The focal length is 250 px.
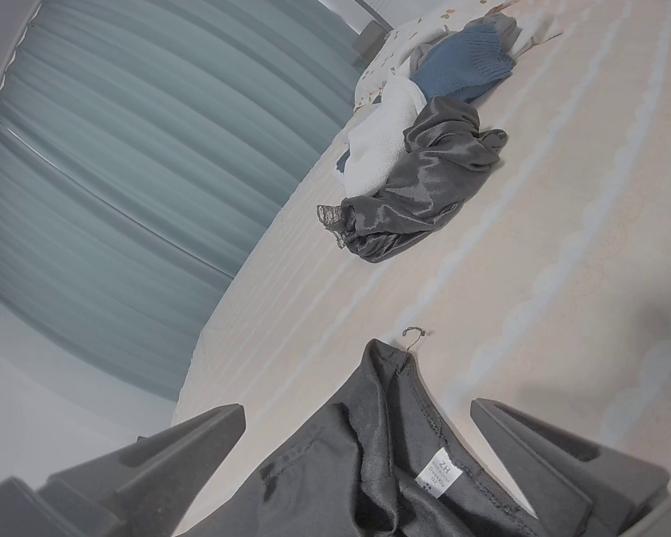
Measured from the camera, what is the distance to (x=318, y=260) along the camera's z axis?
16.76 inches

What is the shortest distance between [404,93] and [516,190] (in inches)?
7.11

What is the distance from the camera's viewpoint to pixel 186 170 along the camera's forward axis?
1.301 meters

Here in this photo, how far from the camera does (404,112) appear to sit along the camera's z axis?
25.1 centimetres

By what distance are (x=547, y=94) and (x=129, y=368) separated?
110.72 inches

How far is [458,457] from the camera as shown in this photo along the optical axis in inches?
4.15

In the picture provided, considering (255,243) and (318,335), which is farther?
(255,243)

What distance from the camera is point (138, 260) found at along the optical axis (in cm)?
143.9

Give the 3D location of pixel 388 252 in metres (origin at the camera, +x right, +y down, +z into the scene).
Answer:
(0.056, -0.017, 0.262)

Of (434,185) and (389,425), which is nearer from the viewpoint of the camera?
(389,425)

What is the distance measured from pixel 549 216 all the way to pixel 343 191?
424mm

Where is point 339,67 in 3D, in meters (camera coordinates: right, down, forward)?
(0.006, -1.155, 1.216)

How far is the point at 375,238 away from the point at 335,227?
0.059 metres

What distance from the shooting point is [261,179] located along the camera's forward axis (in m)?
1.423

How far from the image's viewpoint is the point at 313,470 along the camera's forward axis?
0.168 meters

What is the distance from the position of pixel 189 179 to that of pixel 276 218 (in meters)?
0.683

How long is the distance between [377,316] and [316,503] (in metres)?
0.168

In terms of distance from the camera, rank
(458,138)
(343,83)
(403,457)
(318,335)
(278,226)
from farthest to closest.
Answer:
(343,83) → (278,226) → (318,335) → (458,138) → (403,457)

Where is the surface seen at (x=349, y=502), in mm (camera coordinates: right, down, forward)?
(7, 145, 118)

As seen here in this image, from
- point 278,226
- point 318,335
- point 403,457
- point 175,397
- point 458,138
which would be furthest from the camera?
point 175,397

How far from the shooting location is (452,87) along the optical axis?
0.819 feet

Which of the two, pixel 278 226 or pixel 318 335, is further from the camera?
pixel 278 226

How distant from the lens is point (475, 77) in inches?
9.75
